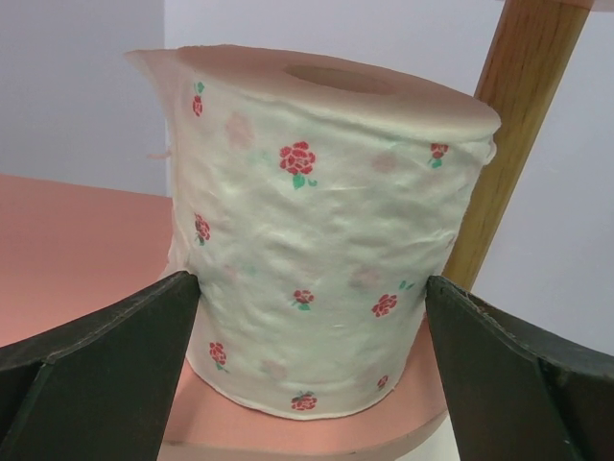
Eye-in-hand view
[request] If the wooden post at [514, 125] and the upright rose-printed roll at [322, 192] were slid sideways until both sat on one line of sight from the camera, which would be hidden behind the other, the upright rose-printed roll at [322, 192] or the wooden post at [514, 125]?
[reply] the wooden post
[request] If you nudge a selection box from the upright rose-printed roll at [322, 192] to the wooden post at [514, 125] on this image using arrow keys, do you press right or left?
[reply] right
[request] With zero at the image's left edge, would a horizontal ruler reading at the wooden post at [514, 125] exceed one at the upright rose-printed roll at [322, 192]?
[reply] yes
